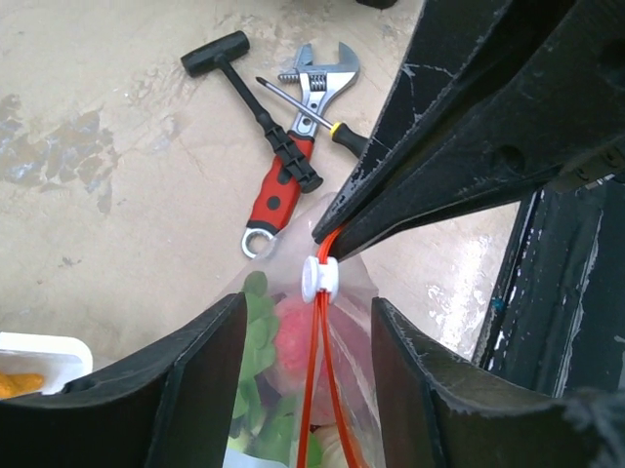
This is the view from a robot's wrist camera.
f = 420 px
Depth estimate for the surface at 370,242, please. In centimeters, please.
That's 13.8 cm.
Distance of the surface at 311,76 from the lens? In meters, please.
It's roughly 0.442 m from the lens.
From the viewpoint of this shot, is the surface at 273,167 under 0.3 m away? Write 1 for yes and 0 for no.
0
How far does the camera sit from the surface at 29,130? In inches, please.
I'd estimate 16.9 in.
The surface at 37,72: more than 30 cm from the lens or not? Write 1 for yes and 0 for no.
1
